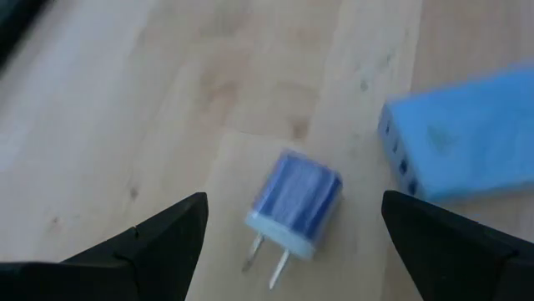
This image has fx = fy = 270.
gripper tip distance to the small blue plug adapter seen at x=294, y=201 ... 0.6cm.
